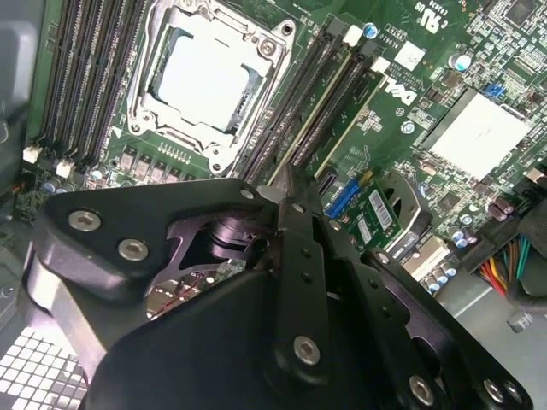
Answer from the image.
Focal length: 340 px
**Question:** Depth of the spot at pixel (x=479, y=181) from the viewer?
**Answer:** 21.8 cm

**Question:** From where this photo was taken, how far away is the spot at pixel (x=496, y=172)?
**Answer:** 22.5 cm

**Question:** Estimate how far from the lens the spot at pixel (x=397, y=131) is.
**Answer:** 21.1 cm

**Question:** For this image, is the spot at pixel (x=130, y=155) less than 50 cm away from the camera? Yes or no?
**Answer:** yes

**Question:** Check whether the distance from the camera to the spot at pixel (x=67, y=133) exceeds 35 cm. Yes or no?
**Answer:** no

